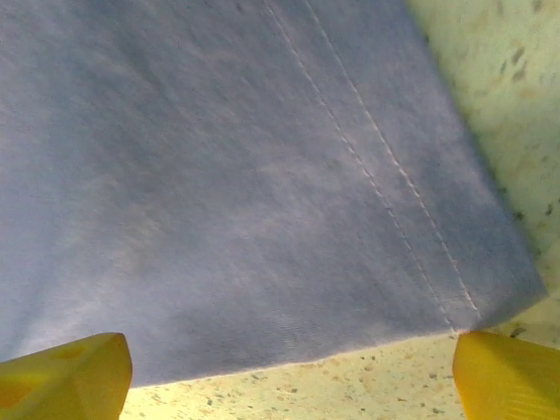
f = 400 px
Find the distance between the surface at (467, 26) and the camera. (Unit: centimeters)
6.6 cm
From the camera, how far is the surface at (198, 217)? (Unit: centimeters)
10.3 cm
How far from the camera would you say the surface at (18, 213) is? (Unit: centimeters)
12.2 cm
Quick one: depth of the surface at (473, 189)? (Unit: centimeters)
7.9 cm
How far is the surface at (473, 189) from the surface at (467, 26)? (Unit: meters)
0.031 m
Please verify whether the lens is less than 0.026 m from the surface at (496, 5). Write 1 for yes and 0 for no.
0
